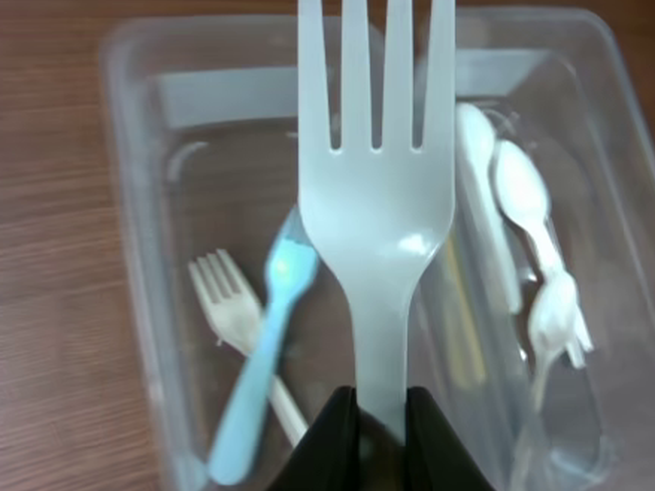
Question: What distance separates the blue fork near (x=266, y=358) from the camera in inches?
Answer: Approx. 10.9 inches

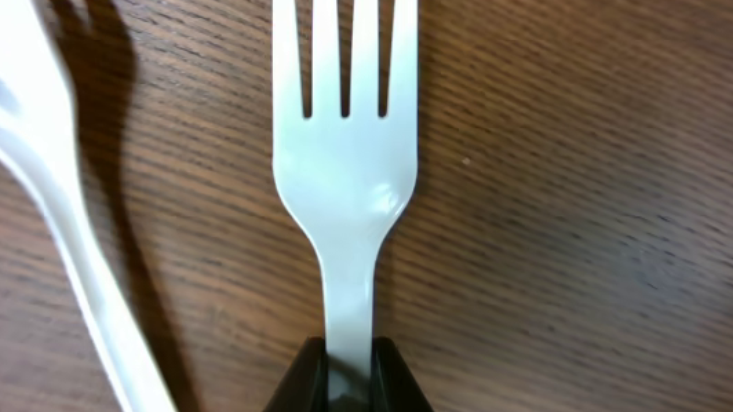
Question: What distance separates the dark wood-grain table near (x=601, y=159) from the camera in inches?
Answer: Approx. 4.1 inches

